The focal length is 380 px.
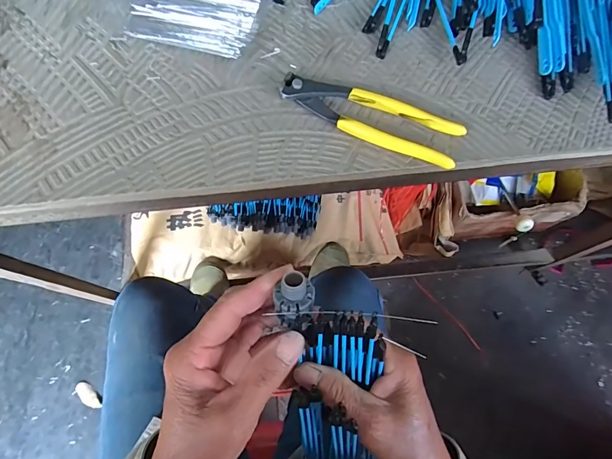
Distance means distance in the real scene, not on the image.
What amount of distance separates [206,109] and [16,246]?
1.025 metres

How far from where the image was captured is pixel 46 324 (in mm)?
1008

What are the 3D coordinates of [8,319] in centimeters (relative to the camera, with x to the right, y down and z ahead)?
(-77.6, 23.6, 100.1)

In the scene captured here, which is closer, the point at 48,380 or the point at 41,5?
the point at 41,5

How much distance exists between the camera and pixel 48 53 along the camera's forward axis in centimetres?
36.8

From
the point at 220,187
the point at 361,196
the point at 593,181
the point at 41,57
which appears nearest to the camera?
the point at 220,187

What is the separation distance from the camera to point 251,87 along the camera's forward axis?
1.182 ft

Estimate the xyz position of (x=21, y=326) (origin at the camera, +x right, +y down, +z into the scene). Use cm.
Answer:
(-74.1, 25.2, 100.0)

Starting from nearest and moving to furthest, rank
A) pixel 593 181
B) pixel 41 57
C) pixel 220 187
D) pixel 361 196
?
1. pixel 220 187
2. pixel 41 57
3. pixel 361 196
4. pixel 593 181

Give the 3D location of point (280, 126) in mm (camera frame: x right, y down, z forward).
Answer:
(-23, -93, 347)

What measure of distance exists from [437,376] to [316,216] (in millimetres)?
517

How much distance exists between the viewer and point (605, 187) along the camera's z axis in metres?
1.030

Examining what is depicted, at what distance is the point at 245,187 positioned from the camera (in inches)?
13.10

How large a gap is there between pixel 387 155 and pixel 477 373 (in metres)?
0.853

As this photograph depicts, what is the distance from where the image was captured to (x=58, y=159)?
0.332m

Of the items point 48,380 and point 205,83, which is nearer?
point 205,83

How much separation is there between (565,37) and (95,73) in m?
0.439

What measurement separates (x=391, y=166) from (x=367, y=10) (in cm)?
17.9

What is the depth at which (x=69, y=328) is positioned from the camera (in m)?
1.011

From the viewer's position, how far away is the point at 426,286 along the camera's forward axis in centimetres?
105.0

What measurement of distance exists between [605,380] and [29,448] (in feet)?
4.681

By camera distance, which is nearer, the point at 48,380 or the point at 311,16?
the point at 311,16

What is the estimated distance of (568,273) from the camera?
1.050 m
